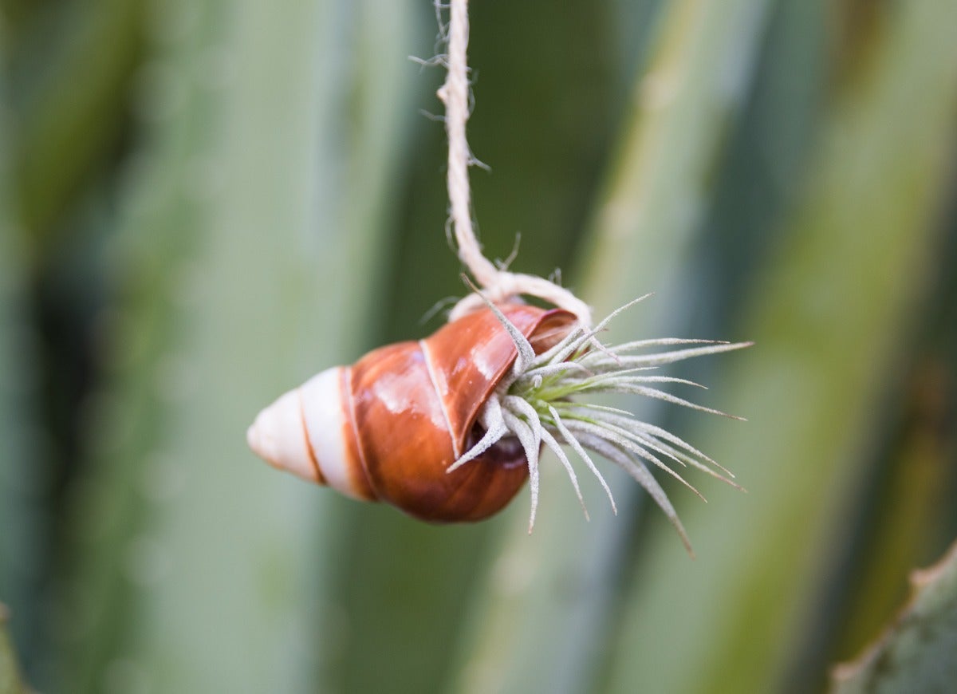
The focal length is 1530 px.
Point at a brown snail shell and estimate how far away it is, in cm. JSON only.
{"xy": [411, 418], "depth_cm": 23.0}
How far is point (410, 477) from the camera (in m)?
0.228
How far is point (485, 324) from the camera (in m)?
0.231
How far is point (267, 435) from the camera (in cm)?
23.8
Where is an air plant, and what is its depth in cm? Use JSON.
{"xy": [592, 423], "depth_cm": 22.9}
